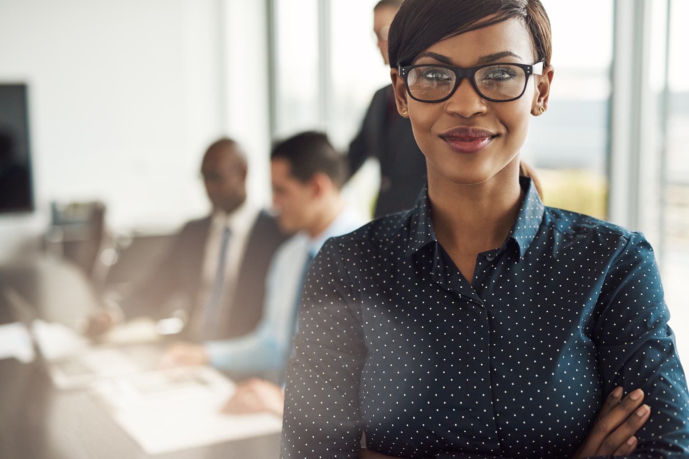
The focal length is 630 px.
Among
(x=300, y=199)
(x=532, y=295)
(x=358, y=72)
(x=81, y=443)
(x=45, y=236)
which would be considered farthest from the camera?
(x=45, y=236)

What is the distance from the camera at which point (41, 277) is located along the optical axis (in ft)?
14.2

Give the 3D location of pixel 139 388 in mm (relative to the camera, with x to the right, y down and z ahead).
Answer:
(-638, 494, 1962)

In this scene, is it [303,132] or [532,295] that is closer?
[532,295]

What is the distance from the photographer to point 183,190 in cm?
592

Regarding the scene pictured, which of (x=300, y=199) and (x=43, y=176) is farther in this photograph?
(x=43, y=176)

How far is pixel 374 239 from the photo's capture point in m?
1.07

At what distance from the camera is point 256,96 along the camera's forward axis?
219 inches

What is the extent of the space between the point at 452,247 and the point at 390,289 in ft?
0.40

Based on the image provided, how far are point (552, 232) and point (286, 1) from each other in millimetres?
4651

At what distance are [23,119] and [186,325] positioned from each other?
10.7 feet

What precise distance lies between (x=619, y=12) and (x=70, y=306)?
3.37 meters

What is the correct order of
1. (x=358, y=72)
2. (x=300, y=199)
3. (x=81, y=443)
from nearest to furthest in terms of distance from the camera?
(x=81, y=443) < (x=300, y=199) < (x=358, y=72)

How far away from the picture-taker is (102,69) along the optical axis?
18.0ft

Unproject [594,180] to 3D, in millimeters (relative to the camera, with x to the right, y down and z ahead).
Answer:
(1042, -205, 2635)

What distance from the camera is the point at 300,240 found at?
235 centimetres

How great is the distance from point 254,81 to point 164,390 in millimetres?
4010

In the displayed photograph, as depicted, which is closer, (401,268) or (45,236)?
(401,268)

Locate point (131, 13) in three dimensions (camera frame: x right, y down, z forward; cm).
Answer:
(-188, -190, 555)

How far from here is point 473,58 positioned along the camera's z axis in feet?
2.90

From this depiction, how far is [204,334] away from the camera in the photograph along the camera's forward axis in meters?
2.90

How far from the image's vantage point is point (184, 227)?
3150mm

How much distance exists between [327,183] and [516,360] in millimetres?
1457
